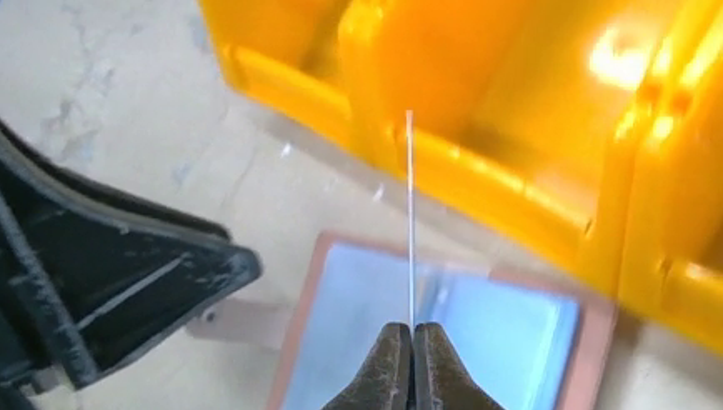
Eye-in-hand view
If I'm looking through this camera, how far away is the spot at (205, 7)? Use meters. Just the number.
0.360
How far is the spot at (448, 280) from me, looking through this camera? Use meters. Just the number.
0.305
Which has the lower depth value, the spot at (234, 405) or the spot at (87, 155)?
spot at (234, 405)
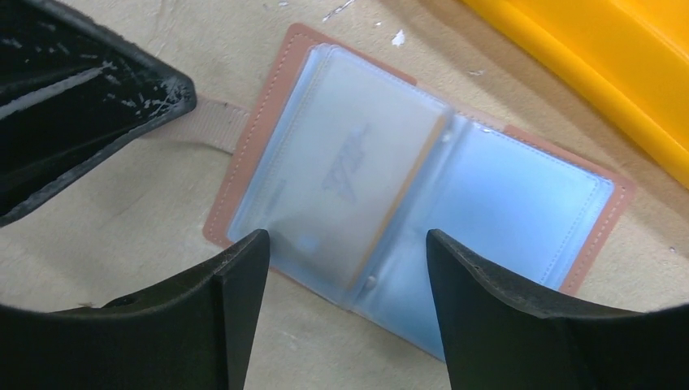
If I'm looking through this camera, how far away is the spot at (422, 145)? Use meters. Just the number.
0.154
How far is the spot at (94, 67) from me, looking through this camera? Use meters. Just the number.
0.099
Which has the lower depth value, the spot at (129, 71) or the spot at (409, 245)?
spot at (129, 71)
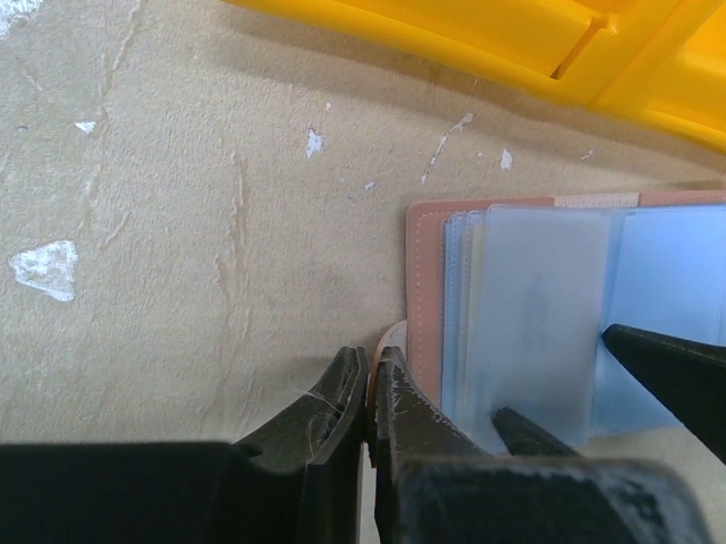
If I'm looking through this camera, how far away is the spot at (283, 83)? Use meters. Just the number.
0.153
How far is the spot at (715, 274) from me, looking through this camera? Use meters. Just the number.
0.193
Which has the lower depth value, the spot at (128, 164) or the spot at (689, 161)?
spot at (128, 164)
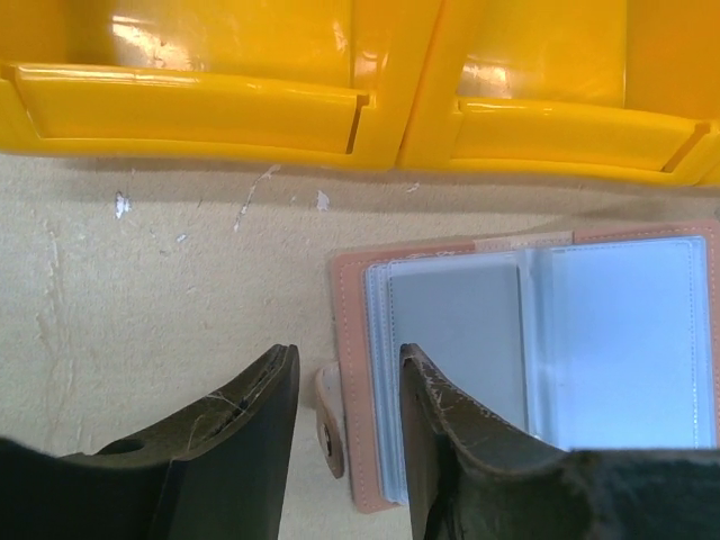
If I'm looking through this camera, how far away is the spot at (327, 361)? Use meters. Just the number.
0.188
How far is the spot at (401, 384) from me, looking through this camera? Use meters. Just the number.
0.136
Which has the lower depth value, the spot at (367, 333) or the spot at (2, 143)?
spot at (2, 143)
